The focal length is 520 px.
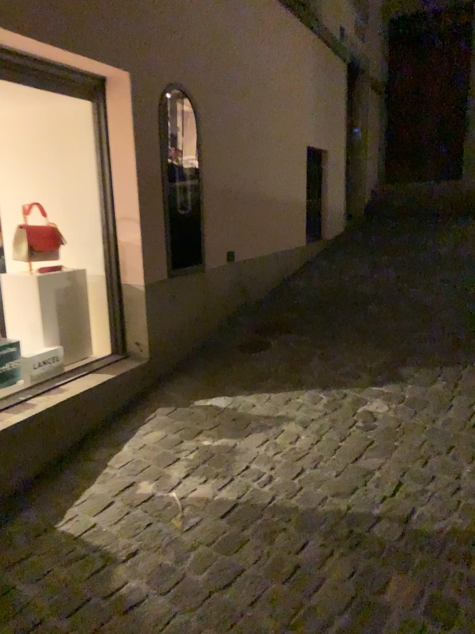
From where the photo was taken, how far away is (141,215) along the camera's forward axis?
2777 millimetres

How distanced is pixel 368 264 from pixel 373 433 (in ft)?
9.40

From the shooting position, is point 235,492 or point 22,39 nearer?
point 235,492

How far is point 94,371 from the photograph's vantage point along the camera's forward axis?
8.82ft

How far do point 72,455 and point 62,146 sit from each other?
168cm

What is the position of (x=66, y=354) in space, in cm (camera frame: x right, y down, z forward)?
(-91, 24, 279)

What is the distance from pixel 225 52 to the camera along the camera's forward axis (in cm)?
351

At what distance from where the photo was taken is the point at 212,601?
4.90 feet

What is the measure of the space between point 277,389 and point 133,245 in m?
1.07

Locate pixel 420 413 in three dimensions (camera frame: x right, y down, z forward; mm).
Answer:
(832, 468, 2357)

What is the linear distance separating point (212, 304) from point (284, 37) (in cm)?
256

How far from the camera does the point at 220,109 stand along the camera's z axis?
139 inches

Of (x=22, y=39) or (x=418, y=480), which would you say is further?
(x=22, y=39)

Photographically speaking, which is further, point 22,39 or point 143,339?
point 143,339

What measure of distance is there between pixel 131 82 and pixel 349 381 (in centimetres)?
189

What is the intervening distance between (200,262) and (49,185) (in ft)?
3.35

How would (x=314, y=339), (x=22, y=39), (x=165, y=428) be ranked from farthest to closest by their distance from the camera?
1. (x=314, y=339)
2. (x=165, y=428)
3. (x=22, y=39)

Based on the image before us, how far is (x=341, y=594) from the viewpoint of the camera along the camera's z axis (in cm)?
148

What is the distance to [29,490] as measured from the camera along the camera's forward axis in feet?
6.76

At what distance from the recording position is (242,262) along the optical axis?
4.02 metres

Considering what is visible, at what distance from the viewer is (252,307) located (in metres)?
4.00

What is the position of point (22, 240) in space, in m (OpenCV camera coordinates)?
(-1.17, -0.38, 2.84)

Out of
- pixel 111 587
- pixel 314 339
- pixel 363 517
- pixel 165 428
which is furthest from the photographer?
pixel 314 339
